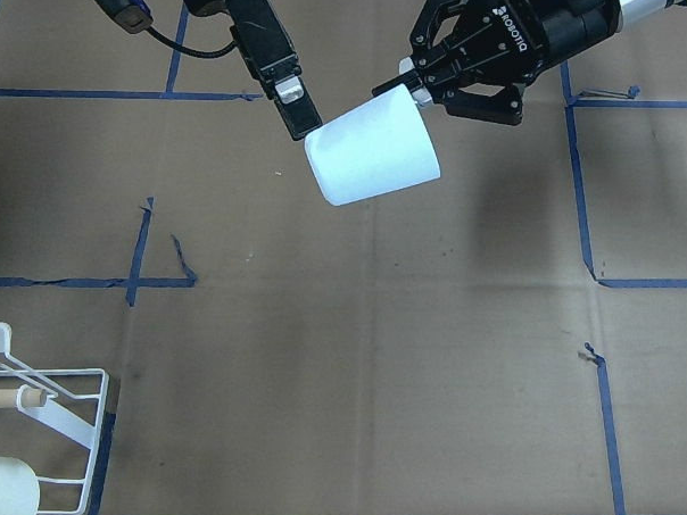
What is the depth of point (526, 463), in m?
0.77
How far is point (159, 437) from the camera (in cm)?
76.6
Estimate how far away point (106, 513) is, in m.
0.73
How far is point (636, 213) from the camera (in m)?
0.91
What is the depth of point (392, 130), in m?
0.56
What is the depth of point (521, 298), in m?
0.85
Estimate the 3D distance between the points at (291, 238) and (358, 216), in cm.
7.8
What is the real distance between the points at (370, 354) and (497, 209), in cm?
21.7
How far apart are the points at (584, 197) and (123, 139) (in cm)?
54.1
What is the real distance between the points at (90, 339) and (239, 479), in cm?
21.5
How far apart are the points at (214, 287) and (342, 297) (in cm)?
13.7
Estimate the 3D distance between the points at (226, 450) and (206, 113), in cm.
39.1
